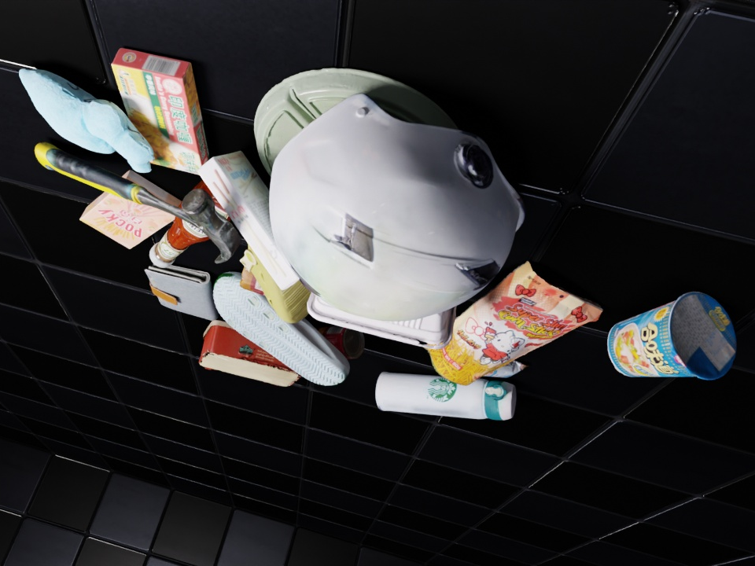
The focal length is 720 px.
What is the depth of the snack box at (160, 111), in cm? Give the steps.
Edges: (119, 48), (197, 173)
Physical size across the view: about 15.8 cm
Size in the image = sqrt((197 - 119)^2 + (173 - 48)^2) = 147 px
Depth = focal length * physical size / size in the image = 720 * 15.8 / 147 = 77.4 cm
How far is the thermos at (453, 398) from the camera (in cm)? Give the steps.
Edges: (374, 391), (515, 402)
Physical size across the view: about 23.0 cm
Size in the image = sqrt((515 - 374)^2 + (402 - 391)^2) = 141 px
Depth = focal length * physical size / size in the image = 720 * 23.0 / 141 = 117.4 cm
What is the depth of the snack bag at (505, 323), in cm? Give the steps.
Edges: (437, 372), (584, 299)
Physical size across the view: about 21.1 cm
Size in the image = sqrt((584 - 437)^2 + (372 - 299)^2) = 164 px
Depth = focal length * physical size / size in the image = 720 * 21.1 / 164 = 92.6 cm
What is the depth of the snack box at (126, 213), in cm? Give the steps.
Edges: (80, 220), (180, 201)
Physical size across the view: about 13.9 cm
Size in the image = sqrt((180 - 80)^2 + (220 - 201)^2) = 102 px
Depth = focal length * physical size / size in the image = 720 * 13.9 / 102 = 98.1 cm
